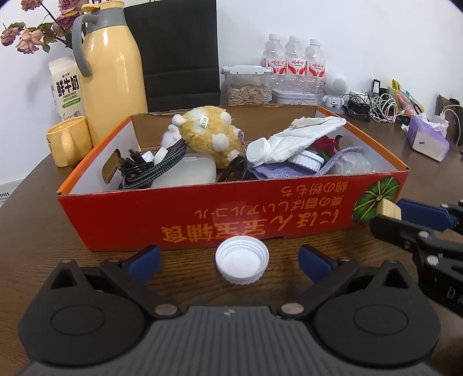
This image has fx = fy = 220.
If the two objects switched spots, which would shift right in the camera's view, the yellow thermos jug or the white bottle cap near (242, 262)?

The yellow thermos jug.

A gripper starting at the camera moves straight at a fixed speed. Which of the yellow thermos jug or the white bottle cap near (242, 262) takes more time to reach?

The yellow thermos jug.

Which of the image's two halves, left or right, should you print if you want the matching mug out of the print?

Right.

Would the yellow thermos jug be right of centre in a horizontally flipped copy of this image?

Yes.

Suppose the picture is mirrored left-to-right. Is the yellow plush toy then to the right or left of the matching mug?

Left.

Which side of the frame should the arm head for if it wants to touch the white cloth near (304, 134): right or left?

Right.

